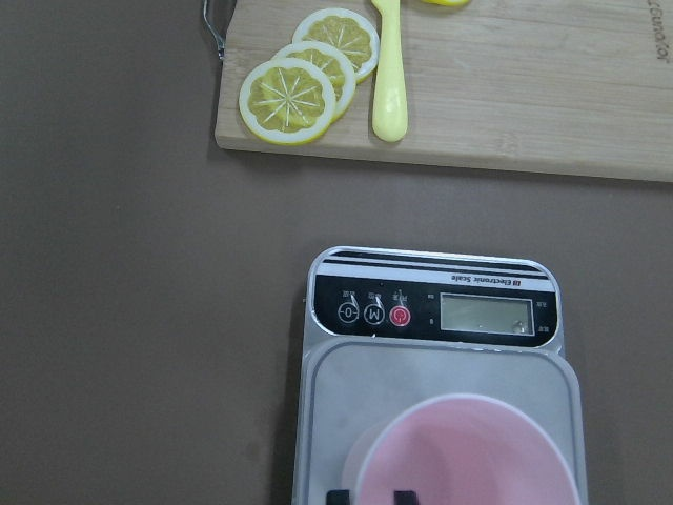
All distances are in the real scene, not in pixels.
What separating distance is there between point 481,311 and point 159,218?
0.20m

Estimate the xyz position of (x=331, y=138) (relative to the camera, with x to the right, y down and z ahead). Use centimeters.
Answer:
(-0.3, -7.3, 30.4)

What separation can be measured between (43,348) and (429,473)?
8.60 inches

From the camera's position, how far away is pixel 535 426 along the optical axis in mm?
191

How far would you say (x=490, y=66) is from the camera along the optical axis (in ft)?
1.08

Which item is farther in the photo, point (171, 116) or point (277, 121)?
point (171, 116)

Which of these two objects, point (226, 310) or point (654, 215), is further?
point (654, 215)

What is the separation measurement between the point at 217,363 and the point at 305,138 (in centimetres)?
14.2

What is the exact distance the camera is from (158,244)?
29.5 centimetres

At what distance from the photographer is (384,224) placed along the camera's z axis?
310 millimetres

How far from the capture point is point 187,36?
0.34m

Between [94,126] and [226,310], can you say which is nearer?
[226,310]

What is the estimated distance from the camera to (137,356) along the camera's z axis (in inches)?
10.90

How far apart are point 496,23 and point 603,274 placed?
0.18m

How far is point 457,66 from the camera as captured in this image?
1.073ft

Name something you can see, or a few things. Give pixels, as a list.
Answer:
- cup (473,453)

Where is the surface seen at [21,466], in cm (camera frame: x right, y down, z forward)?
(-16.7, 11.2, 25.7)

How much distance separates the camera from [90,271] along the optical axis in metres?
0.29
